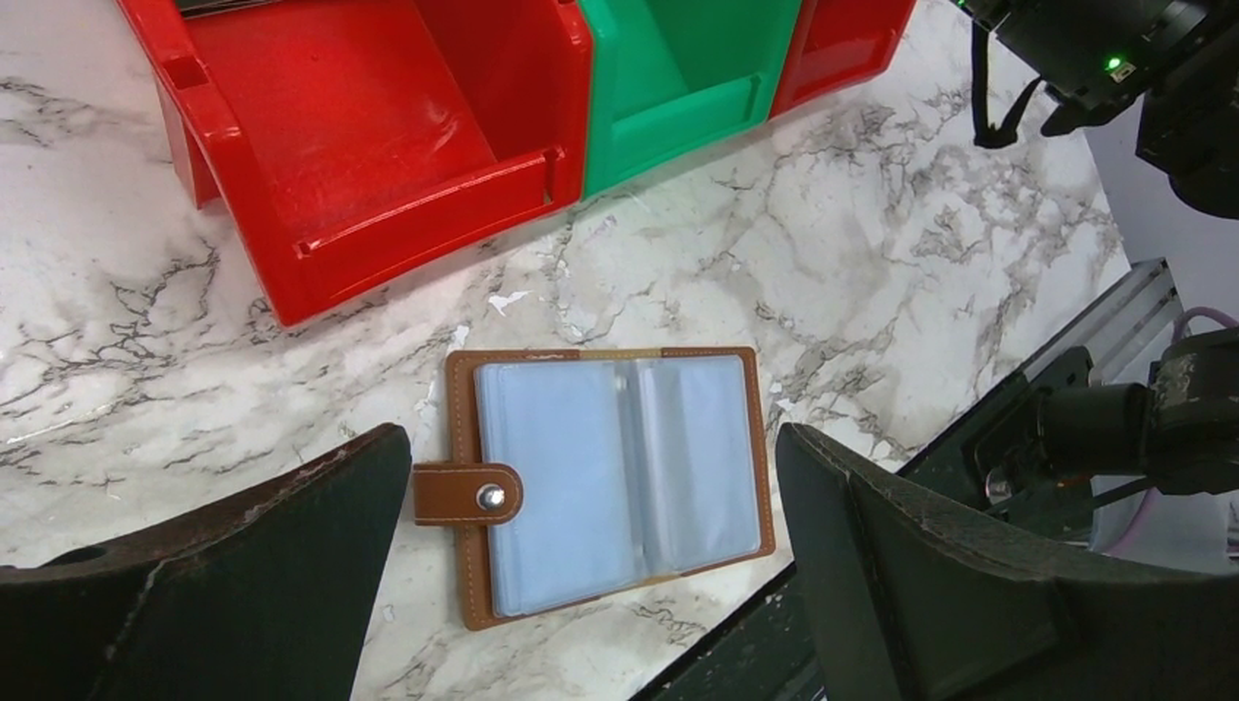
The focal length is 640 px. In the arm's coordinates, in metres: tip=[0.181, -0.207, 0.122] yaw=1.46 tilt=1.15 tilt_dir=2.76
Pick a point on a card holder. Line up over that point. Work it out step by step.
Card holder: at (612, 434)
Going straight down, the gripper lands at: (463, 457)
Error right in the image ≈ 0.062 m
Error up in the image ≈ 0.011 m
Image right, in the arm's axes = (cos(yaw), sin(yaw)) = (cos(1.46), sin(1.46)) = (0.111, 0.994)
Image up, in the arm's axes = (-sin(yaw), cos(yaw)) = (-0.994, 0.111)
Move = error right × image right + error up × image up = 0.062 × (0.111, 0.994) + 0.011 × (-0.994, 0.111) = (-0.004, 0.063) m
Target = tip + move = (0.181, -0.207) + (-0.004, 0.063) = (0.177, -0.144) m
Length of the move = √((-0.004)² + 0.063²) = 0.063 m
Lined up before the move (within 0.02 m)? 0.063 ≥ 0.02, so no
